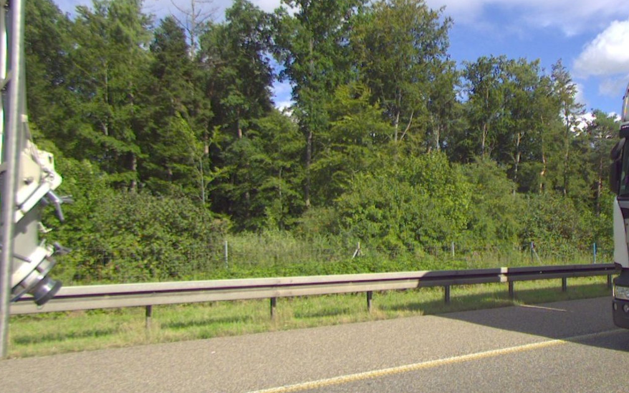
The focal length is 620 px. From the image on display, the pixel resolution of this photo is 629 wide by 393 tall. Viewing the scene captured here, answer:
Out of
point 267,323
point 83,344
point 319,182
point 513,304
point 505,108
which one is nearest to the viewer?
point 83,344

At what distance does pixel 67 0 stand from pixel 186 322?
8.68 m

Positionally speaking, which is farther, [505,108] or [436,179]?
[505,108]

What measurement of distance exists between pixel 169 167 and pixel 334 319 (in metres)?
52.3

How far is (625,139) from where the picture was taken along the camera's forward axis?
7549 mm

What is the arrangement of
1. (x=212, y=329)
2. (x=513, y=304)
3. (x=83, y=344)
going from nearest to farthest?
(x=83, y=344) < (x=212, y=329) < (x=513, y=304)

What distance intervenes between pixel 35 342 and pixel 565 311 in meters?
8.68

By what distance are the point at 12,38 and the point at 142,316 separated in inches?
364

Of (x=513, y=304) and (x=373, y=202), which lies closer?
(x=513, y=304)

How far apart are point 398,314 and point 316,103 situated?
159 ft

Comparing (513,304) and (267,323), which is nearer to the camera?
(267,323)

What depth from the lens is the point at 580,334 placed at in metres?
8.41

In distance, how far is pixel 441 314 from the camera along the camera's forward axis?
10.7 m

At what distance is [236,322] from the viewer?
9929 mm

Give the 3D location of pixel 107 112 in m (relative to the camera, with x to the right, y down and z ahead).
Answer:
(-18.20, -7.17, 59.31)

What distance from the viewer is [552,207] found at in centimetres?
2593

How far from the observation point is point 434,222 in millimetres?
22785

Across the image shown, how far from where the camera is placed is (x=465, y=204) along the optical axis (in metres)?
25.6

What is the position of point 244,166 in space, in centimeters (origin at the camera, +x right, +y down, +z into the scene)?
(-731, -300, 6833)

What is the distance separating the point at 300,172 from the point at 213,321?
47.8 metres

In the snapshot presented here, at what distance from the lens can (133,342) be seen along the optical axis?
8.61 m

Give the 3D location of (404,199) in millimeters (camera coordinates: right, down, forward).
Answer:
(3497, 119, 23777)

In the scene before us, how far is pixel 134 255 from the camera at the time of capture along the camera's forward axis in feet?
54.5
